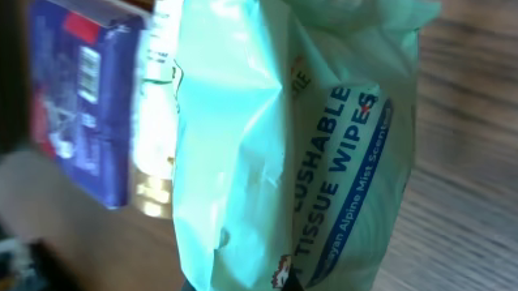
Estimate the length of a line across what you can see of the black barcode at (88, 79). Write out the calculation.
True size: about 3.2 cm
Endpoints: (88, 99), (90, 48)
Apparent size = sqrt((90 - 88)^2 + (99 - 48)^2) = 51 px
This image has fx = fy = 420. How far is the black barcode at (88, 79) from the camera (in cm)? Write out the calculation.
Depth = focal length * true size / apparent size = 420 * 3.2 / 51 = 26.4 cm
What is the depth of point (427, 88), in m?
0.17
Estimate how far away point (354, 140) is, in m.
0.09
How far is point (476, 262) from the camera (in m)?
0.17
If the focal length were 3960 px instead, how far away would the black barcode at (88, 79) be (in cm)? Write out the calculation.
Depth = focal length * true size / apparent size = 3960 * 3.2 / 51 = 248.5 cm
